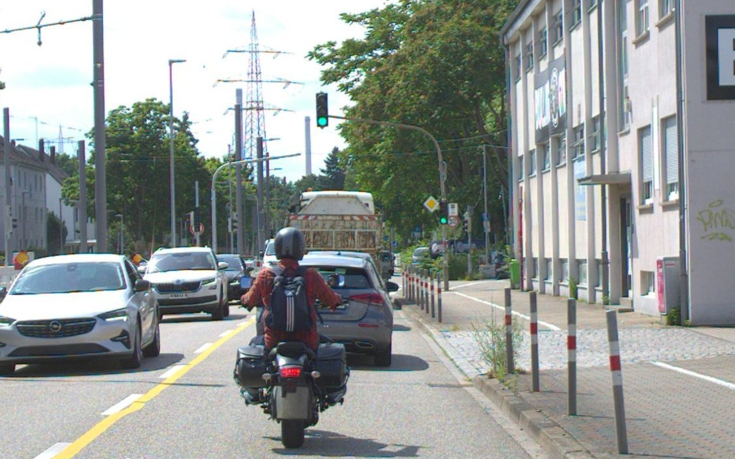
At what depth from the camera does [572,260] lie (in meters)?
60.1

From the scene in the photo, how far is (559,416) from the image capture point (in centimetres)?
1843

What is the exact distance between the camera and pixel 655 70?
43988mm

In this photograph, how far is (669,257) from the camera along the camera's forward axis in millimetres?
42313

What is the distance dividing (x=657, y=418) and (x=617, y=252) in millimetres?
33565

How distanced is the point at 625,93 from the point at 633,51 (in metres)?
0.89

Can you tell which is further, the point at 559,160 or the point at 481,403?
the point at 559,160

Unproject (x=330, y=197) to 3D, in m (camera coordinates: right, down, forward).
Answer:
(-1.04, -0.92, 64.10)

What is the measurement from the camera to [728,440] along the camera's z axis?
1587 centimetres

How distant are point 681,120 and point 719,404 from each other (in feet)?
70.9

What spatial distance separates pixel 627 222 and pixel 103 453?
1285 inches

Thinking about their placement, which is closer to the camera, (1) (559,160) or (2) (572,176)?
(2) (572,176)

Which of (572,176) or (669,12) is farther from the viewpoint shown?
(572,176)

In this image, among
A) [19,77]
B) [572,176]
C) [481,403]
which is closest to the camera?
[481,403]

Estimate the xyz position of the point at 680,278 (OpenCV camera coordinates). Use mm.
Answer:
(5324, 822, 38235)

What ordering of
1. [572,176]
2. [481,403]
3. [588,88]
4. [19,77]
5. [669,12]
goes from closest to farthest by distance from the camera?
1. [481,403]
2. [669,12]
3. [588,88]
4. [572,176]
5. [19,77]

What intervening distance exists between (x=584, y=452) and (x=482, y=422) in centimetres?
388

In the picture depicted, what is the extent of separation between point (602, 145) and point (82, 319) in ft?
94.2

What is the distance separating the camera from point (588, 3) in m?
55.9

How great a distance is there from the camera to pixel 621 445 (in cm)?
1569

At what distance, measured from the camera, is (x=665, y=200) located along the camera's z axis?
43.6 m

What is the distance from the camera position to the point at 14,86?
77.8 meters

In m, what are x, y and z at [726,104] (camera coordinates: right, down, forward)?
(5.94, -2.06, 37.33)
